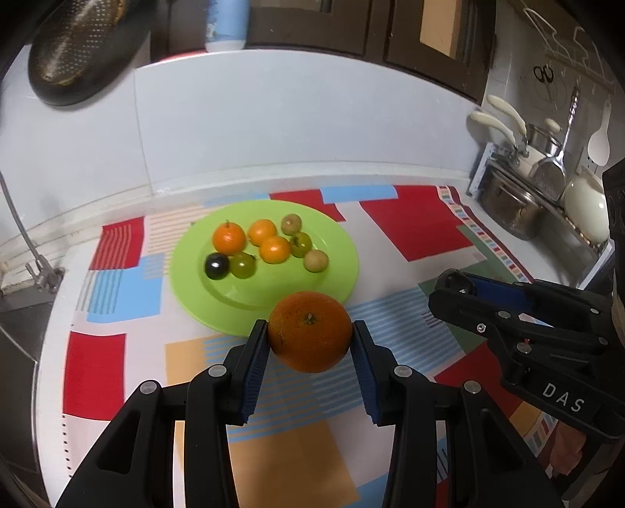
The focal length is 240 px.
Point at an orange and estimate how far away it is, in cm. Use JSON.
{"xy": [309, 330], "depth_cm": 10.0}
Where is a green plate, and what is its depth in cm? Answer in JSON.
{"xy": [231, 304], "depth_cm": 22.7}
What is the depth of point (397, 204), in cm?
40.8
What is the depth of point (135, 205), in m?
0.290
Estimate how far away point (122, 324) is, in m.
0.196
